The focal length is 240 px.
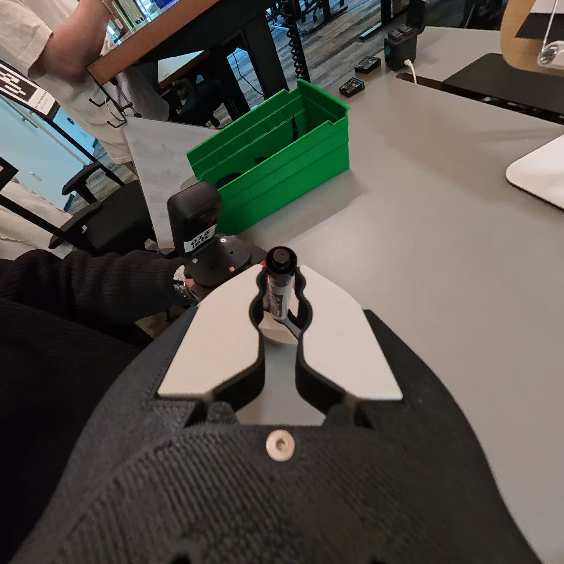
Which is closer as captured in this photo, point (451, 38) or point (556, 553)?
point (556, 553)

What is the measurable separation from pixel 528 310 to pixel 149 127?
817mm

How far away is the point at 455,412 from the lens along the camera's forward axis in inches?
2.42

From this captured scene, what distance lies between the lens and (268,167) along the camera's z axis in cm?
37.8

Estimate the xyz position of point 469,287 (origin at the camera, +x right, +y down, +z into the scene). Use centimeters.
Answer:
(20.6, 0.6, 26.1)

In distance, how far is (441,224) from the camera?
312mm

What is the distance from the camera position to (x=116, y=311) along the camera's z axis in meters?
0.37

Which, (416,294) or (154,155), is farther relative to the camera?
(154,155)

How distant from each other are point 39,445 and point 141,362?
0.874 ft

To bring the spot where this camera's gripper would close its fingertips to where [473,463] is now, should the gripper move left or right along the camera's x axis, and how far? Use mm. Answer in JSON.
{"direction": "right", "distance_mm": 42}

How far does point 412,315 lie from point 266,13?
20.369ft

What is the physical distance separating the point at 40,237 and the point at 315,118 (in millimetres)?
1120

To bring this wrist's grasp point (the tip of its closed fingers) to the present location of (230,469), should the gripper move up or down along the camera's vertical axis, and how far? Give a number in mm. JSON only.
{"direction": "down", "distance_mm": 44}

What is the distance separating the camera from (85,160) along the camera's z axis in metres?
4.17

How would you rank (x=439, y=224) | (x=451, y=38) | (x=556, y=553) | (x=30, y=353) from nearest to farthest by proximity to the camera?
(x=556, y=553) → (x=30, y=353) → (x=439, y=224) → (x=451, y=38)

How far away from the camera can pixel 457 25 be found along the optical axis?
186.7cm

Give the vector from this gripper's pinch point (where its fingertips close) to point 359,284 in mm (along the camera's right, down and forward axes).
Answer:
(103, 10, 168)

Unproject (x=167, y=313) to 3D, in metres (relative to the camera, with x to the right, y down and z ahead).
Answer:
(-0.685, 0.190, 1.413)

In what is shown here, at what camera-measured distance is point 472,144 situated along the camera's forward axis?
1.173 ft

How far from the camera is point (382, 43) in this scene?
7.354 feet

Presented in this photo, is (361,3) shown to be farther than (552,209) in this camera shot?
Yes

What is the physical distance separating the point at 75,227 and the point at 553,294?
1206 mm

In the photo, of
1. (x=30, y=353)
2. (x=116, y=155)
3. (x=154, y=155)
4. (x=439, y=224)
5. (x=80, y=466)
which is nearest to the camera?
(x=80, y=466)

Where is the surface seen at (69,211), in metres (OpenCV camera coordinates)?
(-2.993, -0.999, 3.332)

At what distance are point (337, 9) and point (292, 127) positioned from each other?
4.49m

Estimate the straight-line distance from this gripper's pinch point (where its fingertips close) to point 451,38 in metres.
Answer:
0.76

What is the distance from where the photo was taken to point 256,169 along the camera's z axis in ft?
1.22
